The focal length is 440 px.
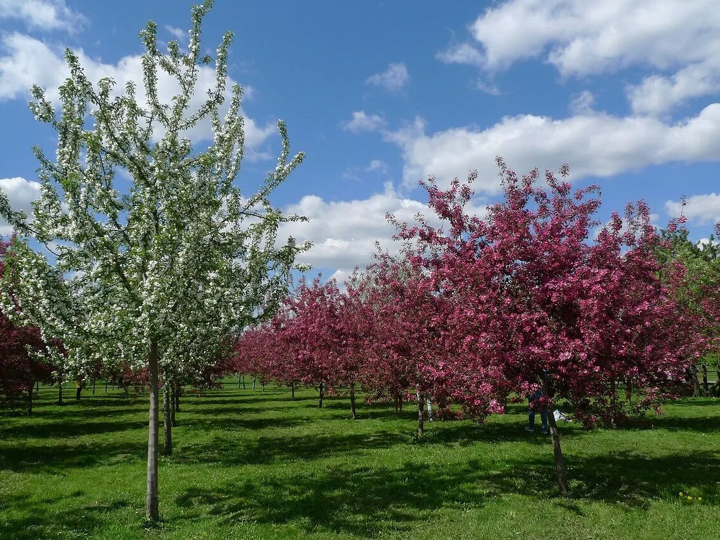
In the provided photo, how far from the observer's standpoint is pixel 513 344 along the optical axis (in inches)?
433

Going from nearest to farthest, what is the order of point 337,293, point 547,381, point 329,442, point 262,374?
point 547,381
point 329,442
point 337,293
point 262,374

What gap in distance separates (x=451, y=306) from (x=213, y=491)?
29.1ft

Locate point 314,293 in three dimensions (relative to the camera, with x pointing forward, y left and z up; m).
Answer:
(31.75, 3.30, -1.68)

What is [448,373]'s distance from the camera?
12.3 m

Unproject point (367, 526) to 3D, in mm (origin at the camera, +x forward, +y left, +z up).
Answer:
(9962, -171, -5817)

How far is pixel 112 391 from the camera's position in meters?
59.0

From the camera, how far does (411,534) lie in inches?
374

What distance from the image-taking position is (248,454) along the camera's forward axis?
17.8 meters

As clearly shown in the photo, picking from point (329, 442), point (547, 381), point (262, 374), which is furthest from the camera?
point (262, 374)

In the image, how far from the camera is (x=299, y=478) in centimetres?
1394

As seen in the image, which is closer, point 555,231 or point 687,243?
point 555,231

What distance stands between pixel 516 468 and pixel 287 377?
25.8m

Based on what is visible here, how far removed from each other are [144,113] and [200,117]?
4.59 feet

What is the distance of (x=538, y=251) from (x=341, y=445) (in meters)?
12.7

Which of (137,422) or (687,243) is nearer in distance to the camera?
(137,422)

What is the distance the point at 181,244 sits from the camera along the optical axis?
10353 millimetres

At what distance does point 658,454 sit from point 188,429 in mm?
22140

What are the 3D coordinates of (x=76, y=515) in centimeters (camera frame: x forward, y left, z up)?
(1077, 701, -607)

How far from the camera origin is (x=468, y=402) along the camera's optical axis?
11923mm

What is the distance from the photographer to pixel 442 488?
1256cm

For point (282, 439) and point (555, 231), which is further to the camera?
point (282, 439)

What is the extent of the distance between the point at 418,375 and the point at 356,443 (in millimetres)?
4652
